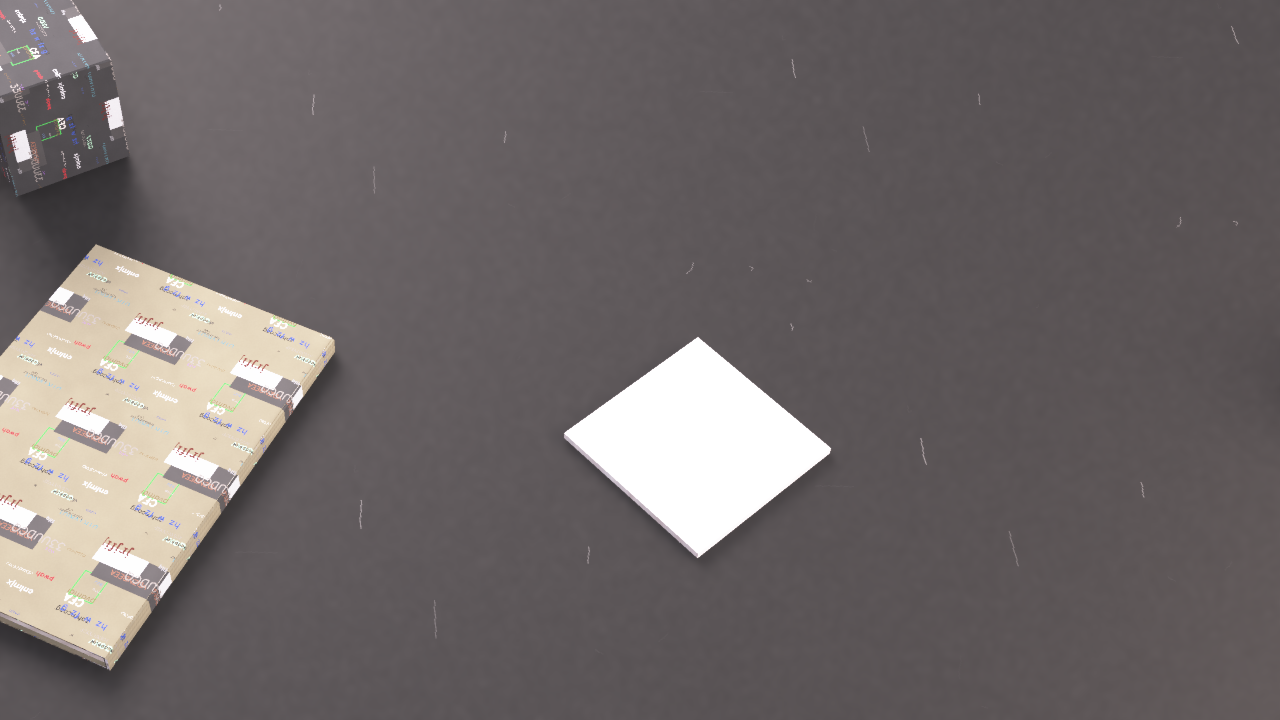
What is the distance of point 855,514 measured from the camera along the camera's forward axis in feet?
3.133

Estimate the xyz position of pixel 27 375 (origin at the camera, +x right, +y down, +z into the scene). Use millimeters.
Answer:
(-306, 8, 958)

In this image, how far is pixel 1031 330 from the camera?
1039mm

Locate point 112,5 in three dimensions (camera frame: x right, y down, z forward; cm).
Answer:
(-31.5, -21.2, 114.6)

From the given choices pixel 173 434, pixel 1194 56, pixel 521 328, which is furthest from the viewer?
pixel 1194 56

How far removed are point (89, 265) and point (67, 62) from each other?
108 mm

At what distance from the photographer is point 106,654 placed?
2.835ft

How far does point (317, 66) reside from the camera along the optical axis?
3.696ft

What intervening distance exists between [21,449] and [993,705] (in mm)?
480

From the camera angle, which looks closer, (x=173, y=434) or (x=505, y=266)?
(x=173, y=434)

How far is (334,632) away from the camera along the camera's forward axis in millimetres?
892

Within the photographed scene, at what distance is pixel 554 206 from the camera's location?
107.0 cm

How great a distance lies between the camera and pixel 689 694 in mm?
885

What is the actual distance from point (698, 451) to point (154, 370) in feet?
0.909

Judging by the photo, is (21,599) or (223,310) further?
(223,310)

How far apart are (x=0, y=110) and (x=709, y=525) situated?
16.79 inches

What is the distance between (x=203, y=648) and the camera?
88.2cm
